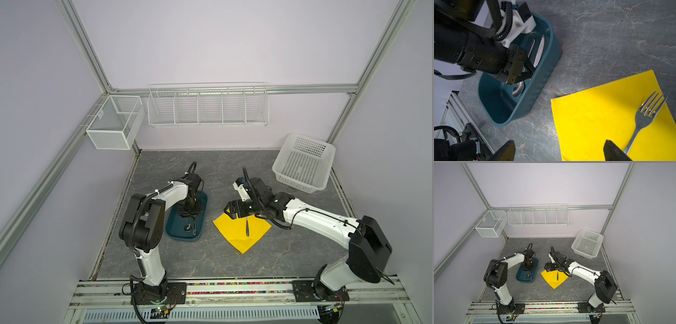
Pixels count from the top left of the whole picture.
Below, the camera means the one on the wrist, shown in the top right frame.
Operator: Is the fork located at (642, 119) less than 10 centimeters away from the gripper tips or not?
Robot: no
